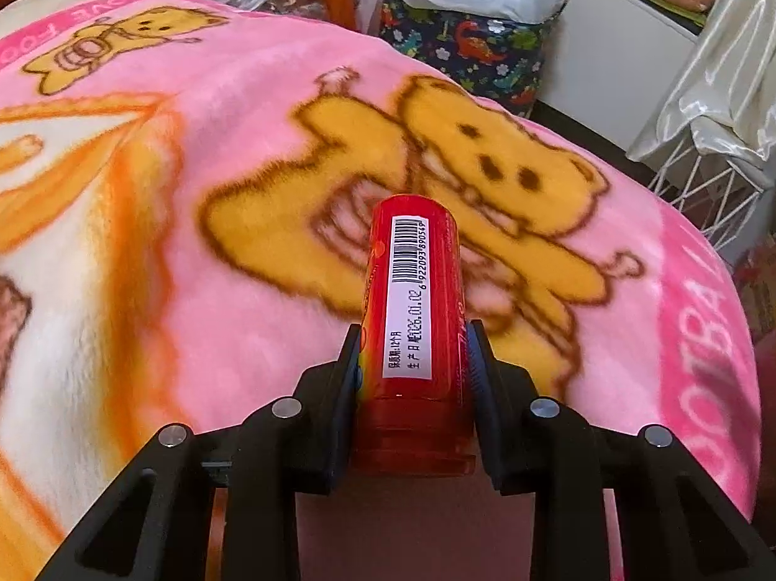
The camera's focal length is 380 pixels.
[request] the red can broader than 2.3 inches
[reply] no
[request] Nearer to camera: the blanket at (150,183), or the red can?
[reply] Pretty sure it's the red can.
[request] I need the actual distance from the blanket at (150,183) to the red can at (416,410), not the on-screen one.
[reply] Somewhere around 4.9 inches.
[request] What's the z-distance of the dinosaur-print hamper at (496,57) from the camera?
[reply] Estimated at 34.6 inches.
